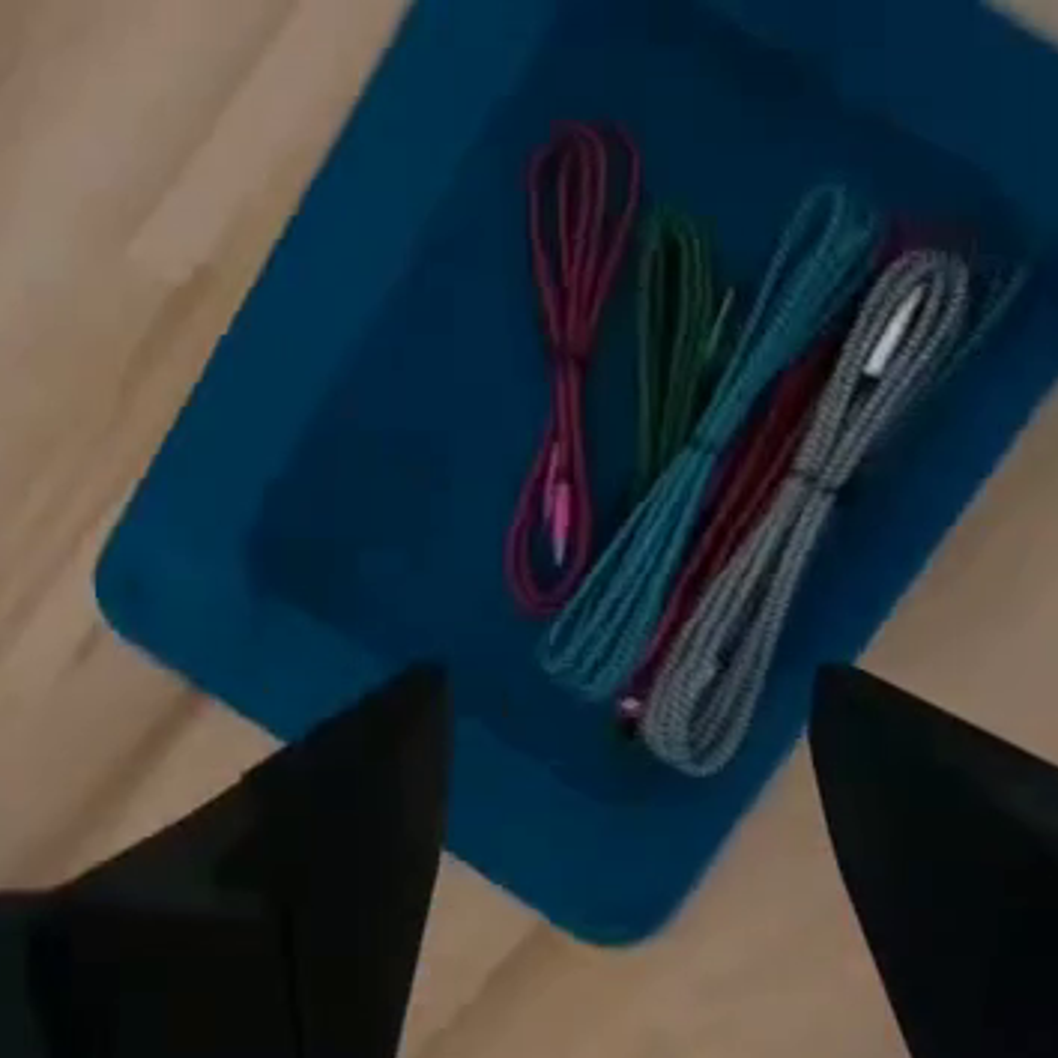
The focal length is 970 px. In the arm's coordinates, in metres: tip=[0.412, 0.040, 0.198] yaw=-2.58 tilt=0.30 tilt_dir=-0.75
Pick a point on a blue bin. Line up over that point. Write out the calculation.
Blue bin: pixel (300, 569)
Going straight down, the gripper lands at: (640, 570)
Gap right in the image ≈ -0.113 m
Gap up in the image ≈ -0.002 m
Image right, in the arm's axes = (cos(yaw), sin(yaw)) = (cos(-2.58), sin(-2.58)) = (-0.846, -0.533)
Image up, in the arm's axes = (-sin(yaw), cos(yaw)) = (0.533, -0.846)
Move = gap right × image right + gap up × image up = -0.113 × (-0.846, -0.533) + (-0.002) × (0.533, -0.846) = (0.095, 0.062) m
New position = tip + move = (0.412, 0.040) + (0.095, 0.062) = (0.507, 0.102) m
Distance to move = √(0.095² + 0.062²) = 0.113 m
Lined up to begin with (within 0.02 m)? 0.113 ≥ 0.02, so no
